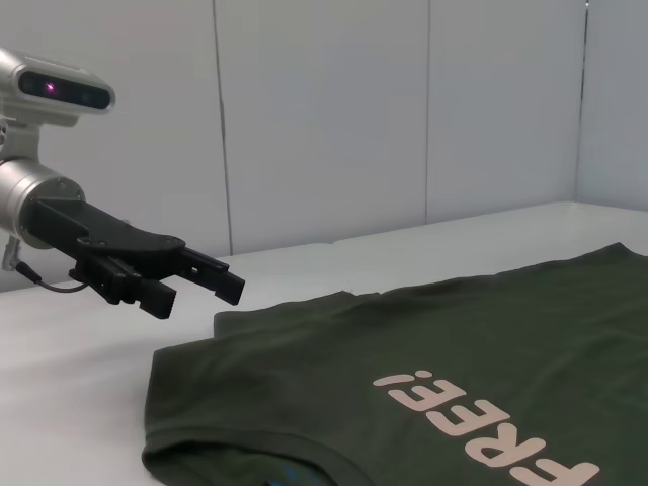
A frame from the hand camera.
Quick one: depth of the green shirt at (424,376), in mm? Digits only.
485
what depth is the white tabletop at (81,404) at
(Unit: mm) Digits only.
464
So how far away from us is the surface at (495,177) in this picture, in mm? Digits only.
1191
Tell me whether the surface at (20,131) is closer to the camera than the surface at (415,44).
yes
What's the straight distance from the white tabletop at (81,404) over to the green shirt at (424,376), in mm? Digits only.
262
